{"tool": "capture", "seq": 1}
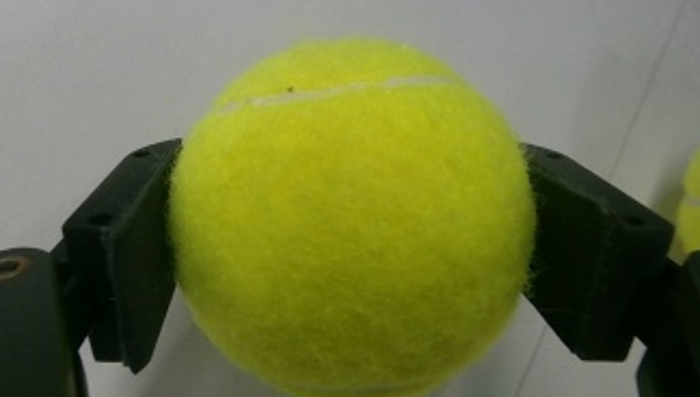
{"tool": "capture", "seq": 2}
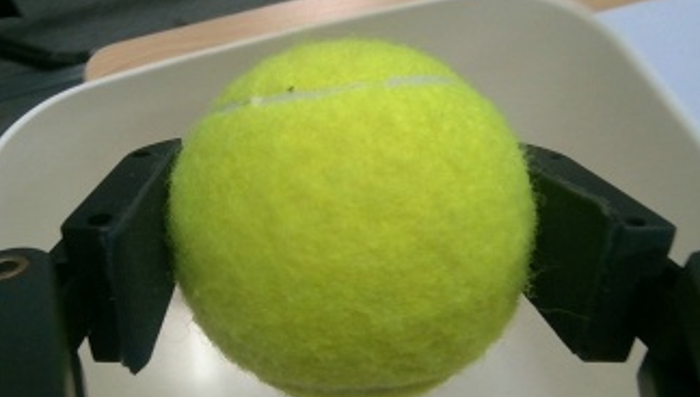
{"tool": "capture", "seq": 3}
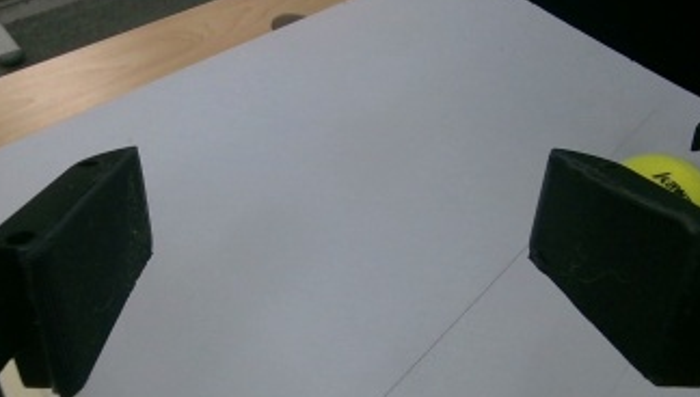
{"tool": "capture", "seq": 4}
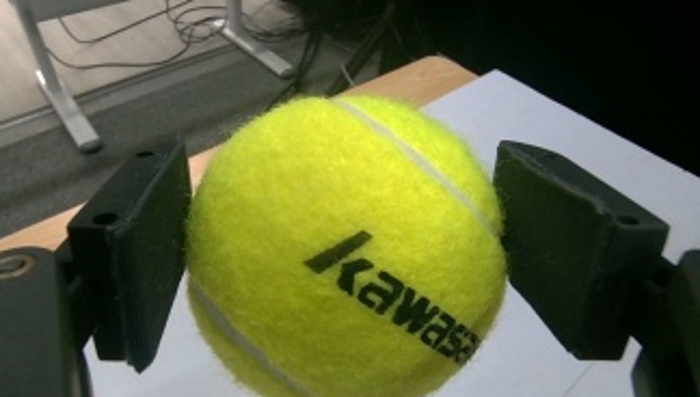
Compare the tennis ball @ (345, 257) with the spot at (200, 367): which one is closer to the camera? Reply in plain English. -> Of the tennis ball @ (345, 257) and the spot at (200, 367), the lower depth value goes to the tennis ball @ (345, 257).
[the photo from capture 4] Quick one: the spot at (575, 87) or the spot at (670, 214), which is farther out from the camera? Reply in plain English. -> Looking at the spot at (670, 214) and the spot at (575, 87), the one further back is the spot at (575, 87).
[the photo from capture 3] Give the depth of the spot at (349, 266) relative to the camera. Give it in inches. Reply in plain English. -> The range from the camera to the spot at (349, 266) is 12.1 inches.
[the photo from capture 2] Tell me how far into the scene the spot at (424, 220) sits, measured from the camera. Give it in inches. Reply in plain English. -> The spot at (424, 220) is at a depth of 2.7 inches.
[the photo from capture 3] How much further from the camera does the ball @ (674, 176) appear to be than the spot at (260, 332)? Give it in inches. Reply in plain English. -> The additional distance from the camera to the ball @ (674, 176), beyond the spot at (260, 332), is 2.3 inches.
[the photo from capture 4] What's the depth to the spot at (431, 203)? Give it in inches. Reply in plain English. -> The spot at (431, 203) sits 3.3 inches from the camera.
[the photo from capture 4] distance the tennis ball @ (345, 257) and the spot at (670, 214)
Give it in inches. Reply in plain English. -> A straight line from the tennis ball @ (345, 257) to the spot at (670, 214) would be 20.5 inches long.
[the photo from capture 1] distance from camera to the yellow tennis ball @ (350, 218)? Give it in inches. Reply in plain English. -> The camera sees the yellow tennis ball @ (350, 218) at a depth of 2.6 inches.
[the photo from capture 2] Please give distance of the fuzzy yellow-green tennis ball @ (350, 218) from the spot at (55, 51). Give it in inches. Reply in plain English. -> As the crow flies, the fuzzy yellow-green tennis ball @ (350, 218) to the spot at (55, 51) is 56.1 inches.
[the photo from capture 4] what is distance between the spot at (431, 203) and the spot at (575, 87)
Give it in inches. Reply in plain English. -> The spot at (431, 203) and the spot at (575, 87) sit about 57.5 inches from each other.
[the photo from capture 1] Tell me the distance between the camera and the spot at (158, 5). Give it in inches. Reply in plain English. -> The spot at (158, 5) sits 5.5 inches from the camera.
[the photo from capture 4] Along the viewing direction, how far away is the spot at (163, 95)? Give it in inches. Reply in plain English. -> Relative to the camera, the spot at (163, 95) sits at a depth of 67.9 inches.
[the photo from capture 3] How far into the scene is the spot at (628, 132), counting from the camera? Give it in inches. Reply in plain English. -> The spot at (628, 132) lies at roughly 18.0 inches from the camera.
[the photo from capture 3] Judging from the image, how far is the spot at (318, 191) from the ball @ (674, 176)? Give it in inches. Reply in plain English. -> The straight-line distance between the spot at (318, 191) and the ball @ (674, 176) is 9.3 inches.
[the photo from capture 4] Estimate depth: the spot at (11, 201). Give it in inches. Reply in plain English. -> The estimated depth of the spot at (11, 201) from the camera is 50.0 inches.
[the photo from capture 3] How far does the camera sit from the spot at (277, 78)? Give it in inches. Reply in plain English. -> From where the picture was taken, the spot at (277, 78) is about 16.2 inches away.
